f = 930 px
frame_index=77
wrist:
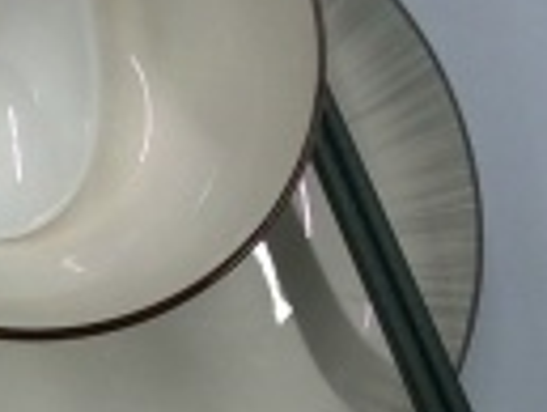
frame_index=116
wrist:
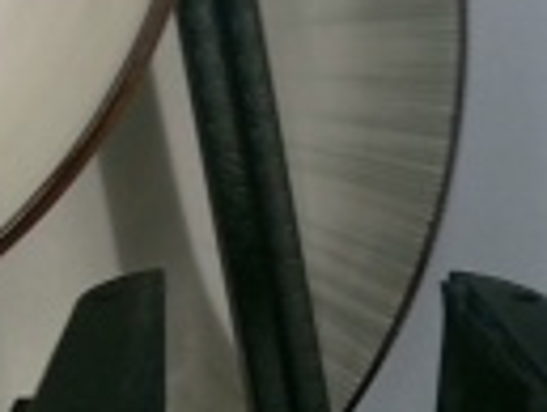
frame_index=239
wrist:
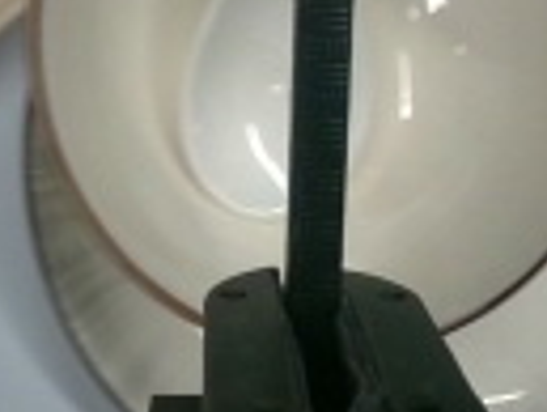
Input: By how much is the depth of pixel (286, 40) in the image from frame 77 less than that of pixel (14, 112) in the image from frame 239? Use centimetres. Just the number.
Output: 4
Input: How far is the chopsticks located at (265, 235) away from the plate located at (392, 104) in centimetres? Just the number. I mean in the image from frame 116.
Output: 5
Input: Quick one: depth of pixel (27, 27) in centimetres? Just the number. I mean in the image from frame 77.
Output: 21
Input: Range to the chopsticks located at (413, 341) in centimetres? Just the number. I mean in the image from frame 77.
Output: 22
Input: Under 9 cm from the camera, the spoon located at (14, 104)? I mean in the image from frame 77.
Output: no
